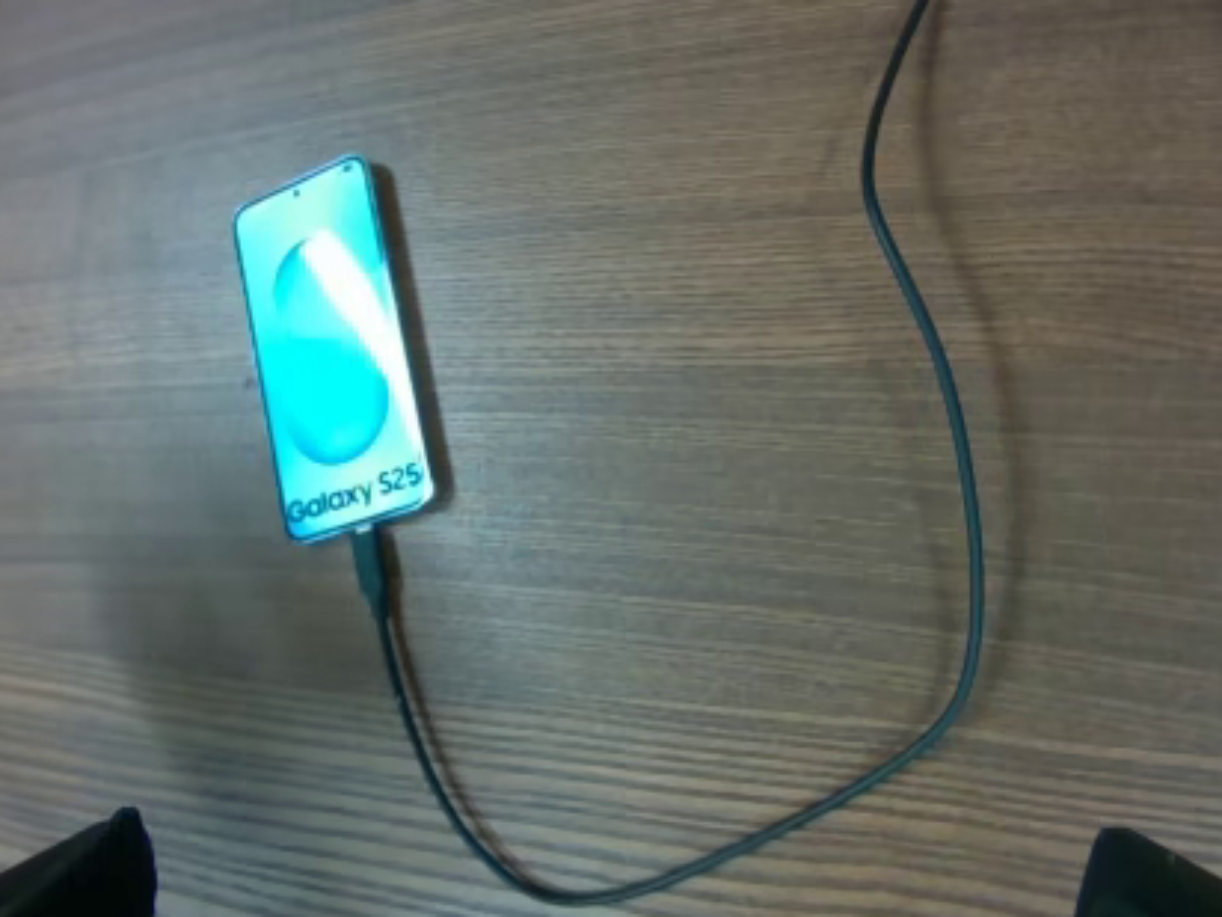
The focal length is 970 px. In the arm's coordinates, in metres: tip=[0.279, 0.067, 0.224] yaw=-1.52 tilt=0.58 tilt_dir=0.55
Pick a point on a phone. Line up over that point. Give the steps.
Phone: at (312, 250)
Where the gripper would land: (832, 674)
Offset right in the picture ≈ -0.202 m
Offset up in the picture ≈ 0.163 m
Picture right, in the arm's axes = (cos(yaw), sin(yaw)) = (cos(-1.52), sin(-1.52)) = (0.051, -0.999)
Picture up, in the arm's axes = (-sin(yaw), cos(yaw)) = (0.999, 0.051)
Move = offset right × picture right + offset up × picture up = -0.202 × (0.051, -0.999) + 0.163 × (0.999, 0.051) = (0.153, 0.210) m
Goal = tip + move = (0.279, 0.067) + (0.153, 0.210) = (0.432, 0.277) m
Distance to move = √(0.153² + 0.210²) = 0.260 m
Already lined up (within 0.02 m)? 0.260 ≥ 0.02, so no
